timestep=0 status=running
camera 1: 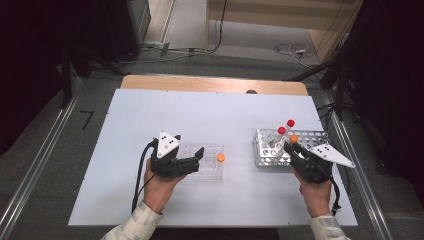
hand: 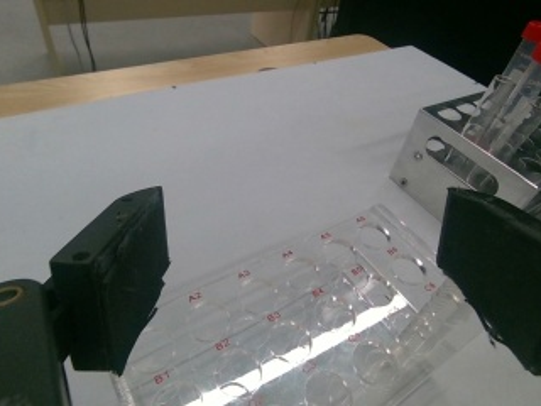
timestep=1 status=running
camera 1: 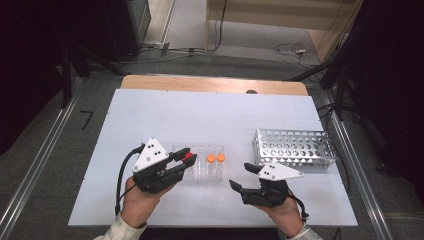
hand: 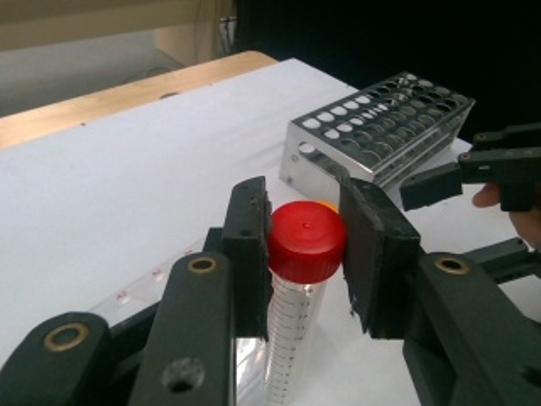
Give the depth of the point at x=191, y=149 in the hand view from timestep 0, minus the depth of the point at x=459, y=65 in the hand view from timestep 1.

-23.4 in

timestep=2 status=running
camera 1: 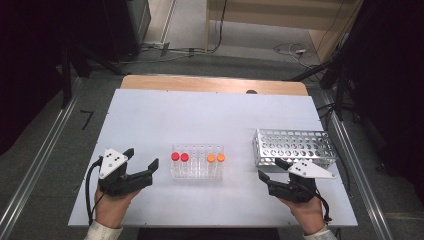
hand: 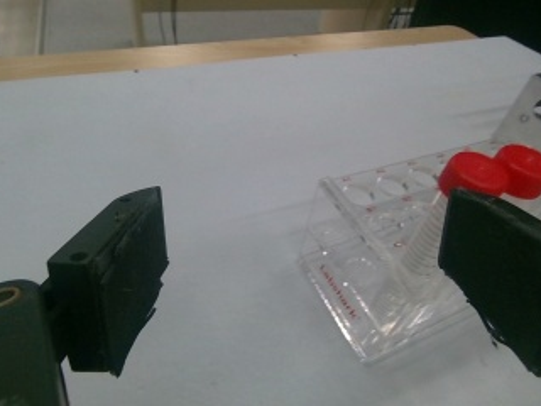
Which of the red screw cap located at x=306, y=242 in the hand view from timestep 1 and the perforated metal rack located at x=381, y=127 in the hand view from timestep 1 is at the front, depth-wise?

The red screw cap

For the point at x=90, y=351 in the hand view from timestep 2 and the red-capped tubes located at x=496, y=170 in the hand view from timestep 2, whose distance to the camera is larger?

The red-capped tubes located at x=496, y=170 in the hand view from timestep 2

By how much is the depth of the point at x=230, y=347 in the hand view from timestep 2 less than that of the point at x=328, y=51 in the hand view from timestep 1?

40.3 in

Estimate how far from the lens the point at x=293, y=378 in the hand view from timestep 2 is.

Approximately 7.7 in

